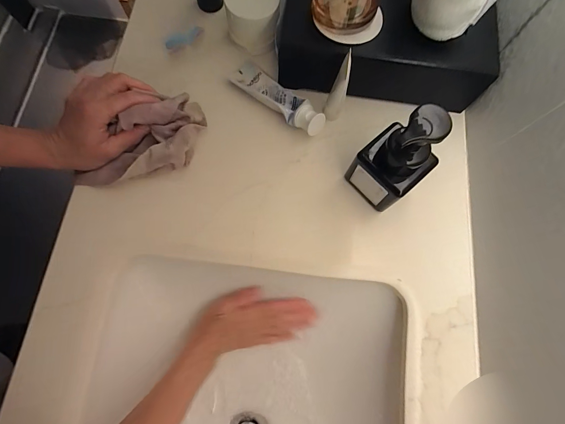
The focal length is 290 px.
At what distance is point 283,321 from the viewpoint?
0.41m

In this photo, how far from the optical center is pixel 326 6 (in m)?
0.34

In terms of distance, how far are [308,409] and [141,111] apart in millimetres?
457

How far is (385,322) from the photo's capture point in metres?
0.38

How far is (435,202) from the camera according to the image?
0.37 m

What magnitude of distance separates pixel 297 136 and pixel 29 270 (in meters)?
0.47

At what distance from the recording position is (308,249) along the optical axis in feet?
1.16

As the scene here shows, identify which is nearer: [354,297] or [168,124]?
[168,124]

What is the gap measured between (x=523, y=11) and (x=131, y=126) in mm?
456

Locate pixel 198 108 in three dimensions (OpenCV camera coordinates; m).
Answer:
(-0.105, -0.129, 0.364)

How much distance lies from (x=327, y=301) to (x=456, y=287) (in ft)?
0.53

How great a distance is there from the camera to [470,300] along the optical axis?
1.107ft

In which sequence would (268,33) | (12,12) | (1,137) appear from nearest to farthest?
(1,137)
(268,33)
(12,12)

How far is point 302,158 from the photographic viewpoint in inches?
14.78

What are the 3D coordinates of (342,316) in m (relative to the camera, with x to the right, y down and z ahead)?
(0.084, 0.146, 0.405)

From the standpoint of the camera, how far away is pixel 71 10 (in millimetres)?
1499

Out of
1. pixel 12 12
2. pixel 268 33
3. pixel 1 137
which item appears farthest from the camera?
pixel 12 12

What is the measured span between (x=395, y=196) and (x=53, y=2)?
6.640ft

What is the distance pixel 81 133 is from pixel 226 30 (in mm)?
260

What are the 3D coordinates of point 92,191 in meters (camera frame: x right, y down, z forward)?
(-0.237, -0.025, 0.361)

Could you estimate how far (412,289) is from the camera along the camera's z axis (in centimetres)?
34.0

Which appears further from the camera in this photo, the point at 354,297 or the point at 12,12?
the point at 12,12
